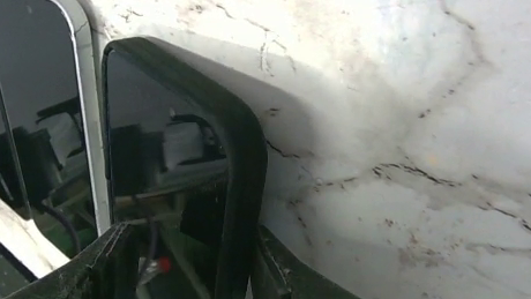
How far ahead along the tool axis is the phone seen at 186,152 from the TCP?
1.1 cm
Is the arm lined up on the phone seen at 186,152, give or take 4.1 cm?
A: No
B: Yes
B
